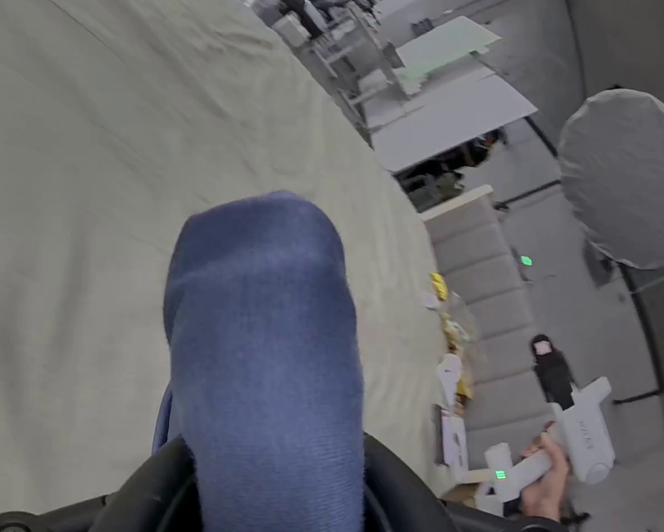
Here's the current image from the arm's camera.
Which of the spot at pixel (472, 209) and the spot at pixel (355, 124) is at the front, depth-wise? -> Going with the spot at pixel (472, 209).
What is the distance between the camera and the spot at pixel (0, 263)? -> Approximately 0.12 metres.
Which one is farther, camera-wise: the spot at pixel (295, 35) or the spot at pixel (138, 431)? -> That would be the spot at pixel (295, 35).
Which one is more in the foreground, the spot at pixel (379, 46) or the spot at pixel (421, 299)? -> The spot at pixel (421, 299) is closer.
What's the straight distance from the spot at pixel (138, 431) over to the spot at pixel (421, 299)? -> It's about 0.92 metres.
